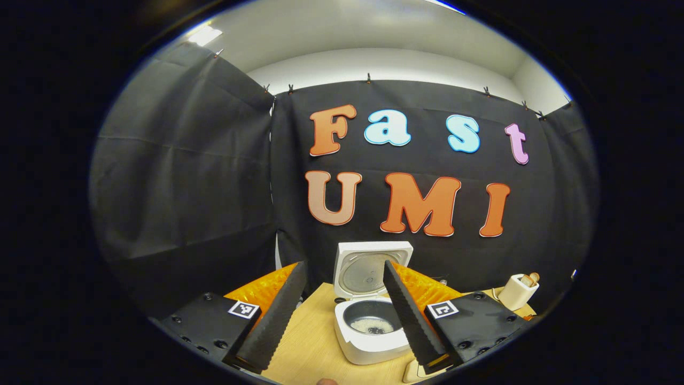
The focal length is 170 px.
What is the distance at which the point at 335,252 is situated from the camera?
0.90m

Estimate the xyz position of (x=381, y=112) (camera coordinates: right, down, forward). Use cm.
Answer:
(21.2, -50.0, 80.1)

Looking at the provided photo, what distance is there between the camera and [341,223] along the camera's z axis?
88.4cm

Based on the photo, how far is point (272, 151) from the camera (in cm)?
102.4

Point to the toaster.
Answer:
[517, 291]

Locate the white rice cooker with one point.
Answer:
[368, 342]

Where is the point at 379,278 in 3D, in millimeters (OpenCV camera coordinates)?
(120, 311, 486)

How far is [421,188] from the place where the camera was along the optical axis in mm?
732

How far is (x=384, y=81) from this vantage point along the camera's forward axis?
79.5cm

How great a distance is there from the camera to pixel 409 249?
466 mm

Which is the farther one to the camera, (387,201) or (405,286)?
(387,201)

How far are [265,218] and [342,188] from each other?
0.52 meters

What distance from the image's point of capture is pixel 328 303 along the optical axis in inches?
25.36

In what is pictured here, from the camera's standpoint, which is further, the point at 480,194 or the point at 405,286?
the point at 480,194

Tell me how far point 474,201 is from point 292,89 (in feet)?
4.63

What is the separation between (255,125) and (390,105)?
0.81 meters

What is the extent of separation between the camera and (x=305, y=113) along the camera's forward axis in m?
0.96

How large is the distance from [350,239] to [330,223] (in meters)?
0.15

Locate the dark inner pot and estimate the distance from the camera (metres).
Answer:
(372,319), 0.447 metres

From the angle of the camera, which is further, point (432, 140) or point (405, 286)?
point (432, 140)
